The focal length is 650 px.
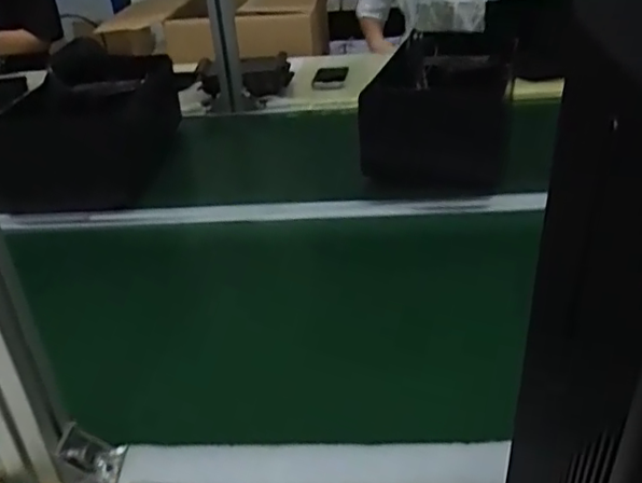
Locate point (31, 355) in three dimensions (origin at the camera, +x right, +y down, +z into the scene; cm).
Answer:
(-20.7, 8.2, 46.4)

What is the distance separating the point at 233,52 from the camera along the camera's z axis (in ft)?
4.01

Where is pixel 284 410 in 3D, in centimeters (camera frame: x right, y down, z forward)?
(-3.7, 17.4, 66.8)

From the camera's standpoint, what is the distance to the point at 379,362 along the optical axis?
709 mm

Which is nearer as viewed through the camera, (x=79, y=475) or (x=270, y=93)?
(x=79, y=475)

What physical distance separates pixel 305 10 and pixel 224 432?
4.072 feet

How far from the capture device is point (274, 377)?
26.58 inches

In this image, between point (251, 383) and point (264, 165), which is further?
point (264, 165)

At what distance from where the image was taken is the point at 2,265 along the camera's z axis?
43.7 centimetres

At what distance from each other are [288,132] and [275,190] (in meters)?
0.12

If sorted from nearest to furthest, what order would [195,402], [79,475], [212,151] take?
[79,475], [195,402], [212,151]

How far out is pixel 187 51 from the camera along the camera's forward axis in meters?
1.75

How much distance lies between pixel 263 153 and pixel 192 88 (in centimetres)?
18.9

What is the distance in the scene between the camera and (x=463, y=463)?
48.7cm

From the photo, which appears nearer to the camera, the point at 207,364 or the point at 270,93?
the point at 207,364

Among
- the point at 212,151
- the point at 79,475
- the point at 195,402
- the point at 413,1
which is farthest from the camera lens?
the point at 413,1

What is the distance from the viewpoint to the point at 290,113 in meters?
1.27

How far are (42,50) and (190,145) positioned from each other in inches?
30.16

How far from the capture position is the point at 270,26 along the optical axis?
161.0 cm

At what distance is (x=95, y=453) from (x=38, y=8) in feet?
4.93

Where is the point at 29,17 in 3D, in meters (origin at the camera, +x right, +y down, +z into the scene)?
(-0.761, -0.584, 1.688)

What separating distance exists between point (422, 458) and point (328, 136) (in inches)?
34.85

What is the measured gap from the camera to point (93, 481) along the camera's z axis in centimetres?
50.4
